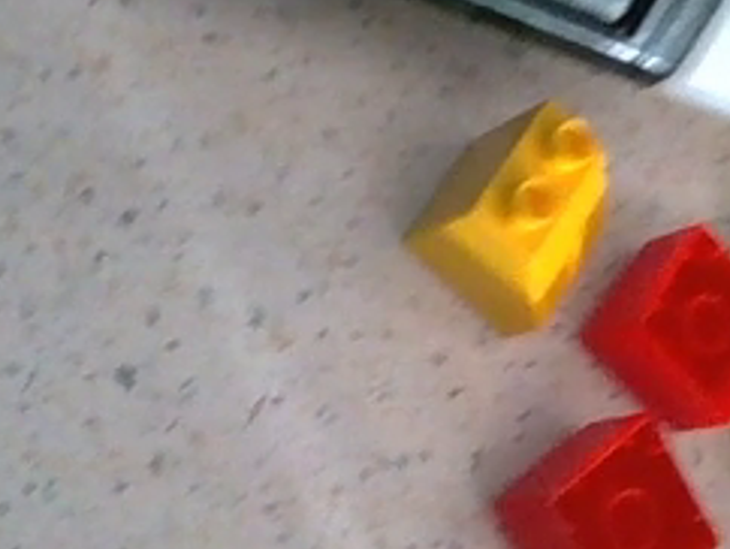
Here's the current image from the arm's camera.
Sweeping your eyes across the image from right to left, which do you reach first, the yellow lego located at (508, 224) or the red lego located at (689, 330)? -> the red lego
With only rightward moves allowed in the camera's view, which of the red lego located at (689, 330) or the yellow lego located at (508, 224) should be moved to close the gap between them? -> the yellow lego
